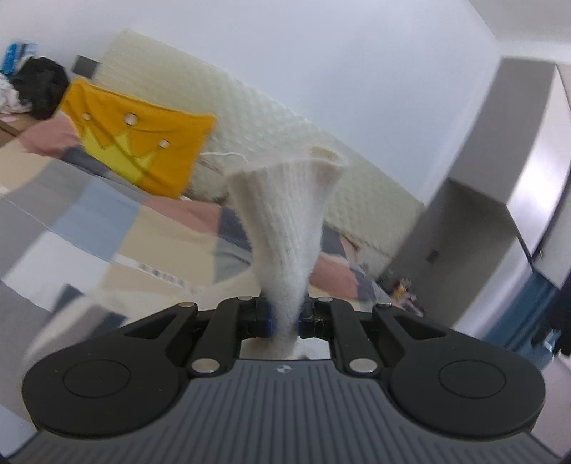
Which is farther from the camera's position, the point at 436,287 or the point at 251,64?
the point at 436,287

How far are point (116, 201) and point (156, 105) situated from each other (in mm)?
454

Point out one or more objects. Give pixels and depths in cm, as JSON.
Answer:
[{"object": "quilted cream headboard", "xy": [286, 135], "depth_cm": 112.1}, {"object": "yellow crown pillow", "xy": [139, 139], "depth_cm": 82.1}, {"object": "grey cabinet", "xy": [499, 178], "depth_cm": 107.8}]

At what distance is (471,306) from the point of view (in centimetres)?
130.0

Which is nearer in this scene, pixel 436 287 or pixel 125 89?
pixel 125 89

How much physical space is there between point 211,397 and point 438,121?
5.669 feet

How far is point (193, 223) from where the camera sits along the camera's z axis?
0.796 m

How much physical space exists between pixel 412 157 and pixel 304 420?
1588mm

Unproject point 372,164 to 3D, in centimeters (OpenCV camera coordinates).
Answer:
(45.2, -32.0, 134.0)

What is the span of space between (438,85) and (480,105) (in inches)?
15.98

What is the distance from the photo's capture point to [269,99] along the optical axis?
1052 mm

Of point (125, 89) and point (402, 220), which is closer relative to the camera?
point (125, 89)

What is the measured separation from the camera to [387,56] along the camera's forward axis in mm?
1139

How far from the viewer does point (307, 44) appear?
1054 mm

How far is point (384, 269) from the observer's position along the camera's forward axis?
1.524 metres

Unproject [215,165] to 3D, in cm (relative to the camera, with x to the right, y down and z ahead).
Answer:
(-29.6, -24.4, 107.0)

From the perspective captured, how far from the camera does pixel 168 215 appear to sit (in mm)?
747

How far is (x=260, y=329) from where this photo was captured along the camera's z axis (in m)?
0.101
